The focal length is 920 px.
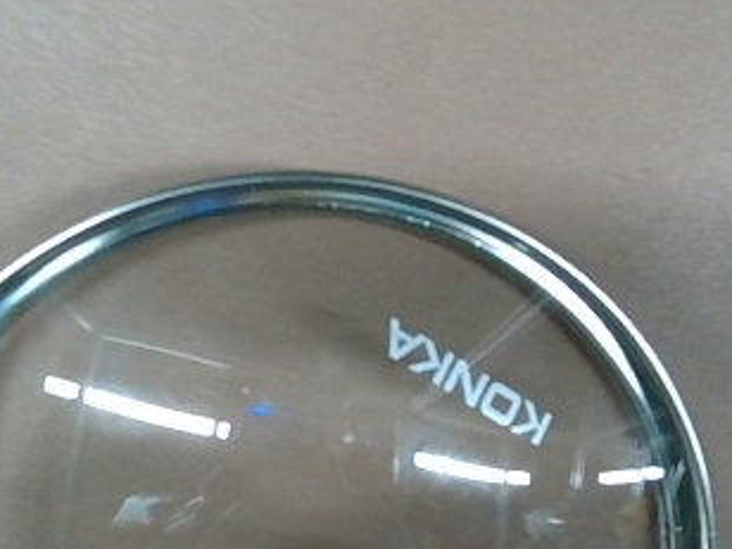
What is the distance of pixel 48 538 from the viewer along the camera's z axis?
185 mm

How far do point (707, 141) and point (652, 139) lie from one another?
0.011 m

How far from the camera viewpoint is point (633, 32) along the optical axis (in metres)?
0.183

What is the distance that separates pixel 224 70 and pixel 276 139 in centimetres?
1.6

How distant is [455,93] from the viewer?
0.600ft

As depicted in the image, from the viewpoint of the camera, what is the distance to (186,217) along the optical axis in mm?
179

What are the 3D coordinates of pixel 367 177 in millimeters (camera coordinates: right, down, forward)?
(0, -18, 182)

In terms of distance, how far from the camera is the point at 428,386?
0.183m

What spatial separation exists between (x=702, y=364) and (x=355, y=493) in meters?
0.078

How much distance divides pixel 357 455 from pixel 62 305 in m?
0.065

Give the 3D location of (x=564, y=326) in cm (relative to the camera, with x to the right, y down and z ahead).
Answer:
(3.9, 1.1, 18.2)

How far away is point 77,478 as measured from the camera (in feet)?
0.602

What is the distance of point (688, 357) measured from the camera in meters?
0.191

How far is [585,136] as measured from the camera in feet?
0.608

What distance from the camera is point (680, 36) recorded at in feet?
0.604

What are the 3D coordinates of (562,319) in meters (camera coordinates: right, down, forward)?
(0.039, 0.009, 0.181)

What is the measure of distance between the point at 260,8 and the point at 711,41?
87 millimetres
